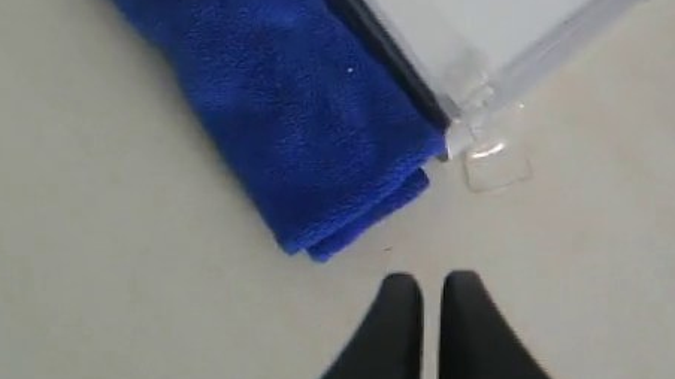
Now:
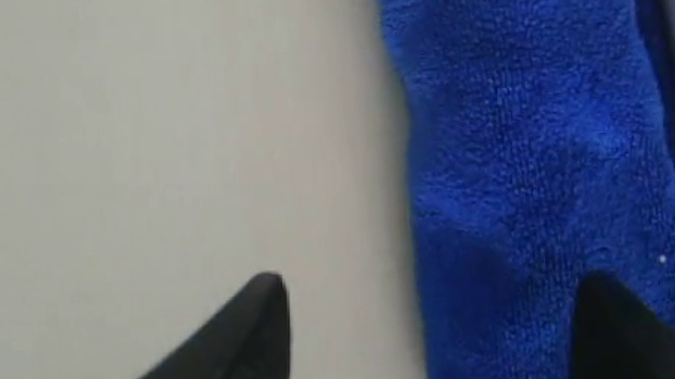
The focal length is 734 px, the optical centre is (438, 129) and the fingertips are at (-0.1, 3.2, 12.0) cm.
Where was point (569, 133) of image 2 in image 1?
[258, 22]
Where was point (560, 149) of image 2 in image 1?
[256, 32]
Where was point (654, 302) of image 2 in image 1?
[354, 94]
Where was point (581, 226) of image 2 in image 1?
[287, 67]
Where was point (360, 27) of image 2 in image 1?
[103, 15]
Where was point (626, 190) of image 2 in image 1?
[309, 41]
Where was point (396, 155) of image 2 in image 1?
[164, 84]
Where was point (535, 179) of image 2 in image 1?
[247, 54]
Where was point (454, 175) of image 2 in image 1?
[203, 75]
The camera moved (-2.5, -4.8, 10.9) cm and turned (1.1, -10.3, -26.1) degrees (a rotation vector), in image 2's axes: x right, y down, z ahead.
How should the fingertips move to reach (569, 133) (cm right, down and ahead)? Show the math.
Match in image 1: (258, 22)
Lens distortion: small
Without the rotation = (258, 22) rotated by (-1.1, 10.3, 26.1) degrees = (449, 1)
Disparity in y = 1 − 133 = -132 px
Pixels from centre = 1 − 129 = -128 px
Depth = (focal length × move down − pixels from centre × move ahead) / disparity = (734 × (-4.8) − (-128) × 10.9) / (-132) = (-3523.2 − (-1395.2)) / (-132) = -2128 / (-132) = 16.1 cm
Right of the camera = (x − centre x) × depth / focal length = (569 − 438) × 16.1 / 734 = 2.9 cm
Down from the camera = (y − centre y) × depth / focal length = (133 − 129) × 16.1 / 734 = 0.1 cm
Offset = (right, down, depth) − fingertips = (2.9, 0.1, 16.1) − (-0.1, 3.2, 12.0) = (3.0, -3.1, 4.1) cm
Between the fingers? no
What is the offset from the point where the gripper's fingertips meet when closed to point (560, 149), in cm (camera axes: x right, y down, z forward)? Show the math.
Match in image 1: (256, 32)
Lens distortion: small
Without the rotation = (256, 32) rotated by (-1.1, 10.3, 26.1) degrees = (443, 9)
Disparity in y = 9 − 149 = -140 px
Pixels from centre = 9 − 129 = -120 px
Depth = (focal length × move down − pixels from centre × move ahead) / disparity = (734 × (-4.8) − (-120) × 10.9) / (-140) = (-3523.2 − (-1308)) / (-140) = -2215.2 / (-140) = 15.8 cm
Right of the camera = (x − centre x) × depth / focal length = (560 − 438) × 15.8 / 734 = 2.6 cm
Down from the camera = (y − centre y) × depth / focal length = (149 − 129) × 15.8 / 734 = 0.4 cm
Offset = (right, down, depth) − fingertips = (2.6, 0.4, 15.8) − (-0.1, 3.2, 12.0) = (2.7, -2.8, 3.8) cm
Between the fingers? no
